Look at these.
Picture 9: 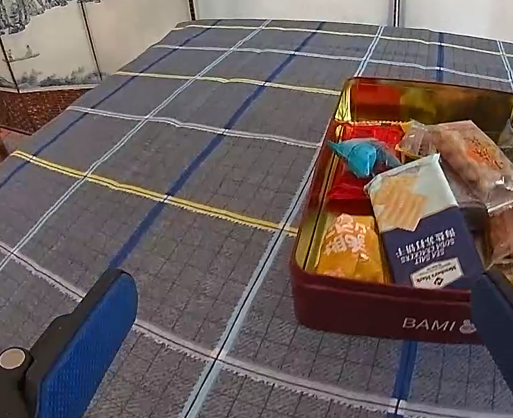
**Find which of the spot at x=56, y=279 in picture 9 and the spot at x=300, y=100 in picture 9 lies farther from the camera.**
The spot at x=300, y=100 in picture 9 is the more distant one.

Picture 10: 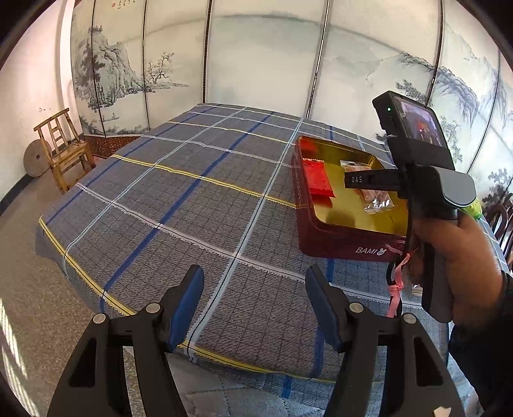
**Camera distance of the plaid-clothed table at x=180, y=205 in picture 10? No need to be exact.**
Roughly 10 inches from the viewpoint.

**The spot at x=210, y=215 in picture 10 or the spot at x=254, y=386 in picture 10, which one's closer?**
The nearer one is the spot at x=254, y=386 in picture 10.

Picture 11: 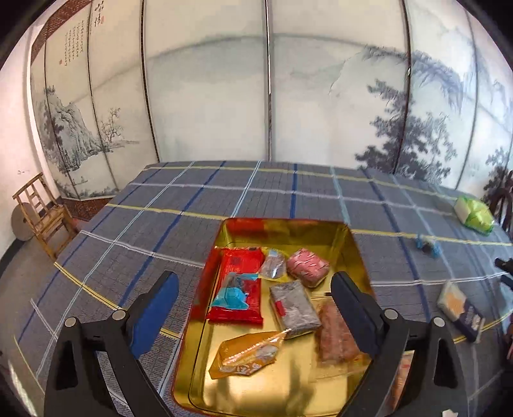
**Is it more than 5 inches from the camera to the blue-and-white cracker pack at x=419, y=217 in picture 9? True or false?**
true

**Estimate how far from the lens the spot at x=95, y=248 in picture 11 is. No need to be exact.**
11 inches or so.

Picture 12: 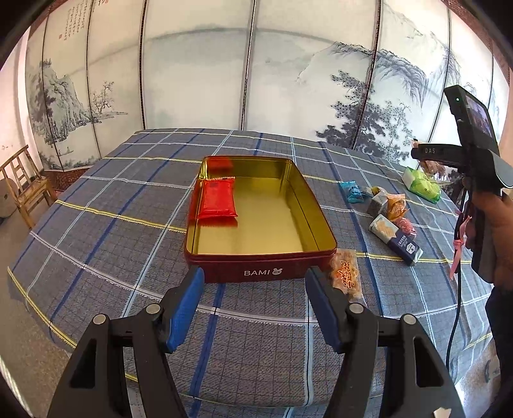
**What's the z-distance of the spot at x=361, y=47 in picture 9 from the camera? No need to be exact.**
21 inches or so.

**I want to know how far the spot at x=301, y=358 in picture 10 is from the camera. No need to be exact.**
I'd say 5 inches.

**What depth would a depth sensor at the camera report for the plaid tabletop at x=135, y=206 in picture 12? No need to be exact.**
Somewhere near 12 inches.

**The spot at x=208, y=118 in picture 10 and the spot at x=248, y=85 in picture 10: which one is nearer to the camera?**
The spot at x=208, y=118 in picture 10 is closer to the camera.

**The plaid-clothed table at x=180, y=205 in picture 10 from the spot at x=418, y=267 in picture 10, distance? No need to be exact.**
I'd say 11 inches.

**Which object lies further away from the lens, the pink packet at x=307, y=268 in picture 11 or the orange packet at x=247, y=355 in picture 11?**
The pink packet is further away.

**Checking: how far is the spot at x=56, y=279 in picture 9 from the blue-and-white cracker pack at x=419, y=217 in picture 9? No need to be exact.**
approx 10 inches

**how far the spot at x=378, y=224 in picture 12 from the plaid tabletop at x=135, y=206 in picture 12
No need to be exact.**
Around 18 inches.

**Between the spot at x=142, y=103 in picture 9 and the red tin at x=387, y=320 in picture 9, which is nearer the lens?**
The closer one is the red tin at x=387, y=320 in picture 9.

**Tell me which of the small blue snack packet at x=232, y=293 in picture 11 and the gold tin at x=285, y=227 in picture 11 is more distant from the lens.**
It's the gold tin.

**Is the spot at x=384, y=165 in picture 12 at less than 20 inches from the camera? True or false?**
false

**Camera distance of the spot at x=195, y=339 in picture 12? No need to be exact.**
It's 7 inches away.

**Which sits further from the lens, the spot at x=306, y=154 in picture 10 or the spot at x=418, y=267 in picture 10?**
Probably the spot at x=306, y=154 in picture 10.

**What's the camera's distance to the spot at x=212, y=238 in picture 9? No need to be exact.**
It's about 12 inches away.

